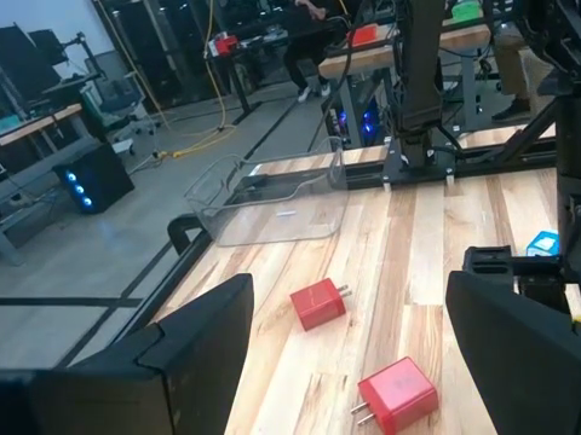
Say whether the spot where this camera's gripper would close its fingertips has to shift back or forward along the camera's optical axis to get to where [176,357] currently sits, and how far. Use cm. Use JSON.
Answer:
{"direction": "back", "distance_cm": 4.6}

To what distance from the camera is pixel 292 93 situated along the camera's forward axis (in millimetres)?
5328

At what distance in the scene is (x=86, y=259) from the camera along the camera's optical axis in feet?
10.182

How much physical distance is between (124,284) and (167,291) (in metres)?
2.179

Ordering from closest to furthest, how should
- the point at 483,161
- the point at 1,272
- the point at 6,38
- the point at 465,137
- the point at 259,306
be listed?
the point at 259,306 → the point at 483,161 → the point at 465,137 → the point at 1,272 → the point at 6,38

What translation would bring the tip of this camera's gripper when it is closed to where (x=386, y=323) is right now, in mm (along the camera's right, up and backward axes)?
(92, -101, -330)

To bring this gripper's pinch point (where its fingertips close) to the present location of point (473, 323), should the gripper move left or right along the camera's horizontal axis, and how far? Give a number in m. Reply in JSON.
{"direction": "right", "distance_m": 0.024}

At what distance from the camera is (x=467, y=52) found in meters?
1.899

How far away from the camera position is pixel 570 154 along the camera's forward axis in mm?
215

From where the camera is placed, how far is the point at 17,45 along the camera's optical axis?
3925 mm

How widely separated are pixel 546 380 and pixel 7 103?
467.6 centimetres

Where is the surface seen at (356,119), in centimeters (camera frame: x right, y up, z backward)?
(37.3, 55.3, -218.3)

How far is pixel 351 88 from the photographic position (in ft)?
7.017

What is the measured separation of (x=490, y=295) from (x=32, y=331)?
115.09 inches

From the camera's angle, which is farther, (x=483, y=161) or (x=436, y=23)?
(x=483, y=161)

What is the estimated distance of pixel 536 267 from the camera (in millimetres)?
258

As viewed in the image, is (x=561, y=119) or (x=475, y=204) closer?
(x=561, y=119)

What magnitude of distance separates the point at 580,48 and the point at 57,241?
13.397 feet

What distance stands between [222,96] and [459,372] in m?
5.580

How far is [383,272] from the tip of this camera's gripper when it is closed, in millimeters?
424

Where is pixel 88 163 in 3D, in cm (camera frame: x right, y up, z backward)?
(-188.6, 50.6, -381.9)

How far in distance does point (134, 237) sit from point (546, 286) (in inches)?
126.94

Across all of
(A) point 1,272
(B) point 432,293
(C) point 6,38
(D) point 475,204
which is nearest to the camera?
(B) point 432,293

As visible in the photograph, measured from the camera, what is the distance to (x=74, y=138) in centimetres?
426.4

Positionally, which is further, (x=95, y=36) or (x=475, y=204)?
(x=95, y=36)

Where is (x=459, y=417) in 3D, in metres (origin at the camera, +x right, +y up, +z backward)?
(0.146, -0.173, -0.325)

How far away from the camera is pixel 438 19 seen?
458mm
